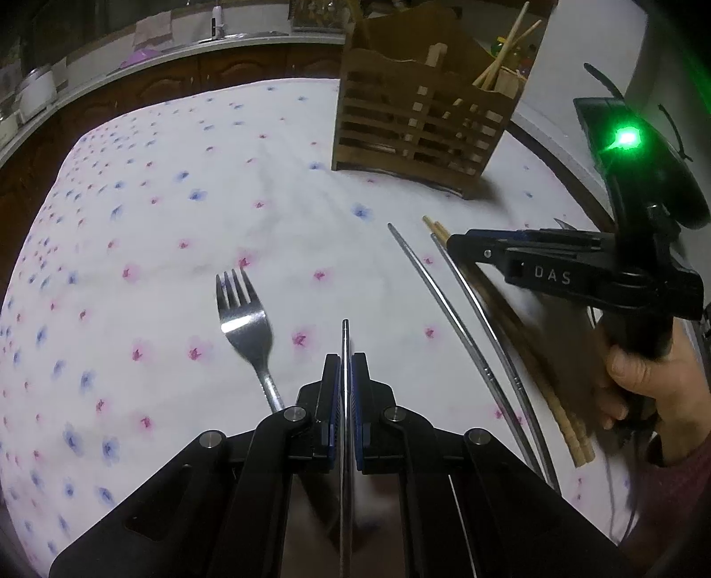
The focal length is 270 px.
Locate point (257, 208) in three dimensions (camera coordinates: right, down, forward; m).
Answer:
(-0.064, -0.062, 0.191)

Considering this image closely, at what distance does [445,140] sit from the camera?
0.648ft

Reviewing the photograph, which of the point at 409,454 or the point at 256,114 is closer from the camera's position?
the point at 409,454

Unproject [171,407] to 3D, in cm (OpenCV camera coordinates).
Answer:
(-8.7, 5.9, 11.1)

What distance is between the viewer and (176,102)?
310 mm

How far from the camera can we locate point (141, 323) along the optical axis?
5.14 inches

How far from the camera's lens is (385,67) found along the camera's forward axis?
0.151 meters

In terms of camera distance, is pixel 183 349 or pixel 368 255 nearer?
pixel 183 349

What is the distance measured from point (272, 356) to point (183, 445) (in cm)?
6.8

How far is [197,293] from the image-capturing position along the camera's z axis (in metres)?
0.147

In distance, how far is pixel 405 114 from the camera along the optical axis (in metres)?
0.184

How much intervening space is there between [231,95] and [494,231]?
16.18 inches

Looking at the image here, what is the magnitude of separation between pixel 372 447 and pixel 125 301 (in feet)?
0.543

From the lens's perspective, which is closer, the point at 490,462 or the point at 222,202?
the point at 490,462

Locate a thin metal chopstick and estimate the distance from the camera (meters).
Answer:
(344, 337), 0.144 meters

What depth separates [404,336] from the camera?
153 mm

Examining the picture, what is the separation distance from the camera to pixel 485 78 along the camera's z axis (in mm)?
172

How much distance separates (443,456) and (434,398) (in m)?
0.074

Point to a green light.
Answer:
(627, 138)

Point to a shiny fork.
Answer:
[244, 320]
